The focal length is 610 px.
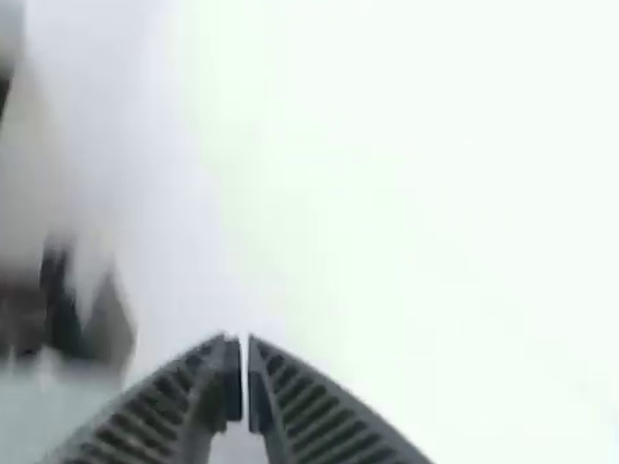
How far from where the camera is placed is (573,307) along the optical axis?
0.375 metres

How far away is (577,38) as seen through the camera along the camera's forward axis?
0.399m

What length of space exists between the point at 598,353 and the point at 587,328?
0.015 meters

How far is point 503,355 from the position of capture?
1.326ft

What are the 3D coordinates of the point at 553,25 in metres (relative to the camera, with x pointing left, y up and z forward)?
(-0.159, 0.135, 0.414)

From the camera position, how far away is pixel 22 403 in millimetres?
483

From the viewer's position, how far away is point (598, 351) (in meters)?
0.361

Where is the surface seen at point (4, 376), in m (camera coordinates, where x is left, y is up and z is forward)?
(0.253, -0.120, 0.499)

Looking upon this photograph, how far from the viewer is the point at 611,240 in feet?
1.196

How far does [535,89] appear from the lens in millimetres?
417

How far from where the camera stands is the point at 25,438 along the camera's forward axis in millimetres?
457

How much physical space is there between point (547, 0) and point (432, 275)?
20.1 centimetres

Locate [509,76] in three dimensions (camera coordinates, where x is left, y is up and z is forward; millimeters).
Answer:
(-137, 107, 434)

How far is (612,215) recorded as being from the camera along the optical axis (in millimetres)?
366
